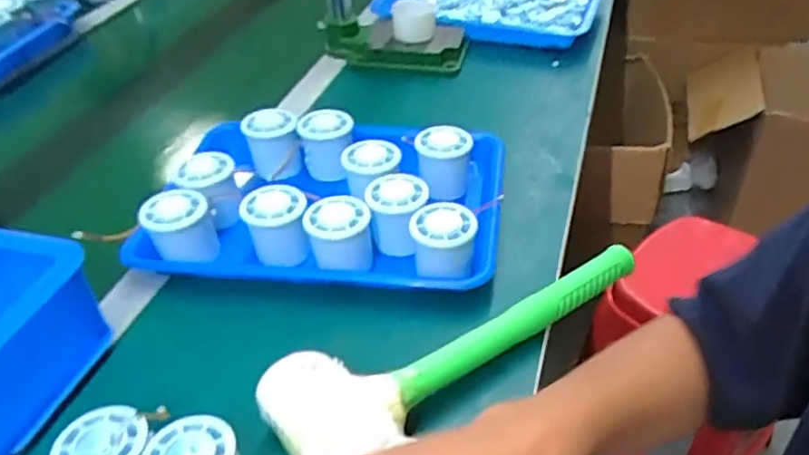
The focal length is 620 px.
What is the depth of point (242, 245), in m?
0.58
